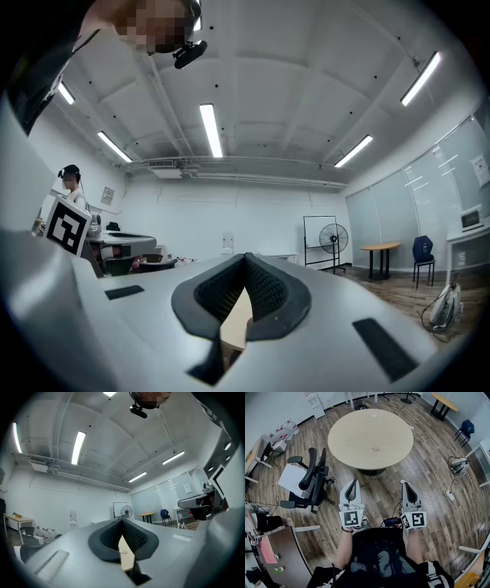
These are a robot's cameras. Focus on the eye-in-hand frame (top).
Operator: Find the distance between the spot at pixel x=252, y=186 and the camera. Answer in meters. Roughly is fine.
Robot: 3.57 meters.
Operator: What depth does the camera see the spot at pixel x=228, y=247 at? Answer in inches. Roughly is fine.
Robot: 111 inches.
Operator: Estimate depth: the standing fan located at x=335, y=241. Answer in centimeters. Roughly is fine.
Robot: 254 centimeters.
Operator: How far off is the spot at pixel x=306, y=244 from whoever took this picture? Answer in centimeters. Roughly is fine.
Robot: 279 centimeters.
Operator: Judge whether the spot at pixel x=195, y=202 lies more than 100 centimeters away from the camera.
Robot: Yes.
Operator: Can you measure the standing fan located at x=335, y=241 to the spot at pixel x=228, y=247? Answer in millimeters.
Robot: 2849 millimeters.
